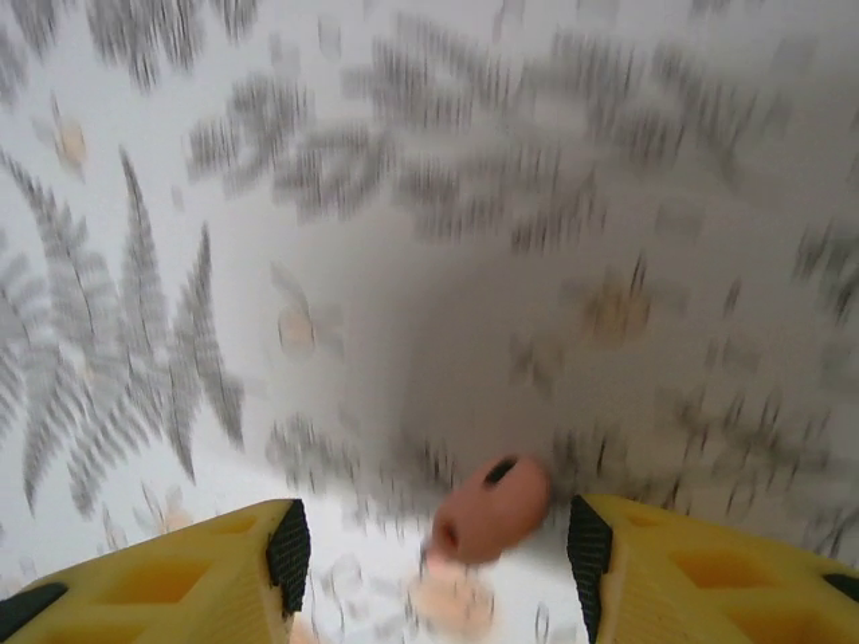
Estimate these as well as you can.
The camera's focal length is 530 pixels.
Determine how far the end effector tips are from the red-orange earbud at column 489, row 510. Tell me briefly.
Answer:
The red-orange earbud at column 489, row 510 lies roughly 1 centimetre from the fingertips.
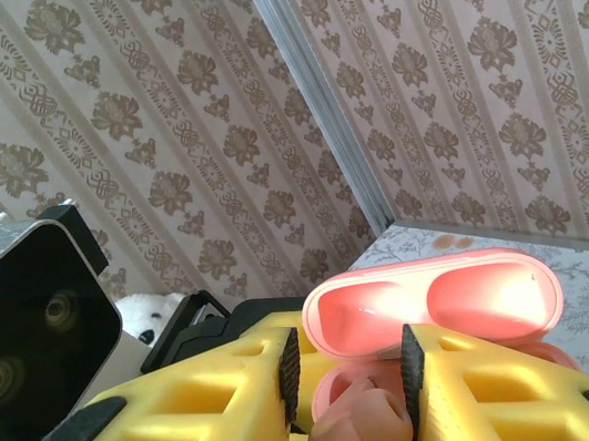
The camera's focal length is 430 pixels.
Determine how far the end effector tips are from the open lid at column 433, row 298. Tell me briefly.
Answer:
The open lid at column 433, row 298 lies roughly 2 centimetres from the fingertips.
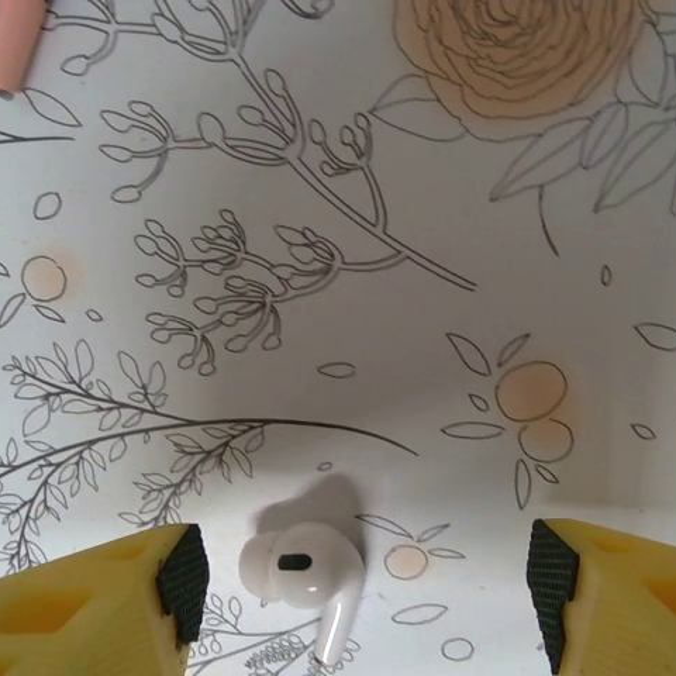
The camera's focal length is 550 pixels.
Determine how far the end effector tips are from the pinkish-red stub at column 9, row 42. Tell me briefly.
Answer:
The pinkish-red stub at column 9, row 42 lies roughly 10 centimetres from the fingertips.
